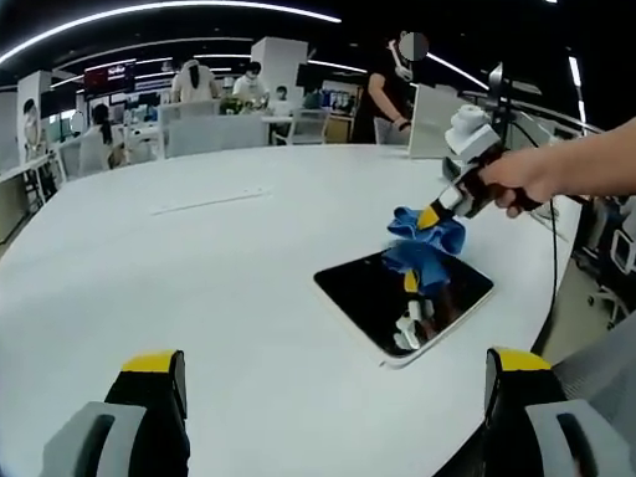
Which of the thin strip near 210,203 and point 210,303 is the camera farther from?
The thin strip near 210,203
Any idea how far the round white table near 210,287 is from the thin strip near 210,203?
0.32 m
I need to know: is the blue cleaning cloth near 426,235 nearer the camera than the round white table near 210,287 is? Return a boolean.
False
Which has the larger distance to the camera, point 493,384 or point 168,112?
Point 168,112
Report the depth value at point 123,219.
0.51 m
